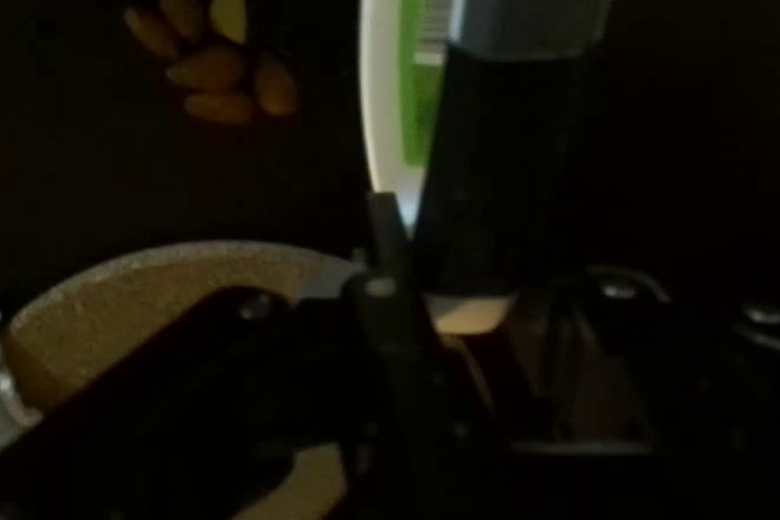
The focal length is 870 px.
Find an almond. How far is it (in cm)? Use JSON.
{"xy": [212, 71], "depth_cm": 23.1}
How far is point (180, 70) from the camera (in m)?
0.230
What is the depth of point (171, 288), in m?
0.258
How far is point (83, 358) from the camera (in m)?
0.268
